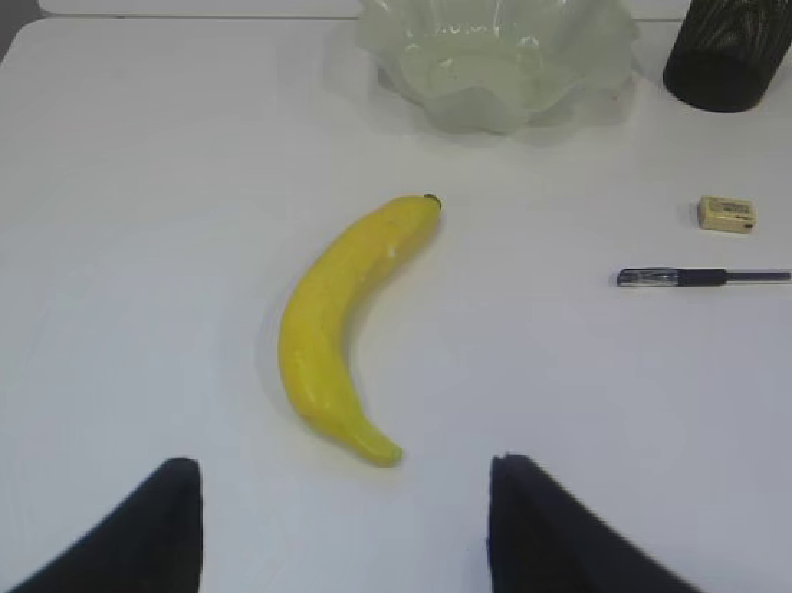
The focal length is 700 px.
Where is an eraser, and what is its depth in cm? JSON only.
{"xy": [728, 214], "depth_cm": 47.9}
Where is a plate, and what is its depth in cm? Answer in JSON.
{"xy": [500, 65], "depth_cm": 60.8}
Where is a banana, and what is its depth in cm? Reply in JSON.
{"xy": [339, 328], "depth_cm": 40.0}
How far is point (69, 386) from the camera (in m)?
0.409
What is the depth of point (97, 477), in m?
0.373
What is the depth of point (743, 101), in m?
0.560
